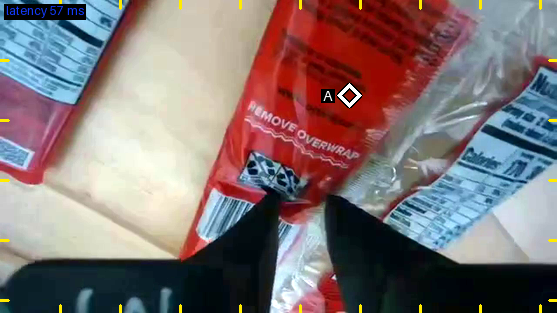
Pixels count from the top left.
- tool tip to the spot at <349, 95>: 47 mm.
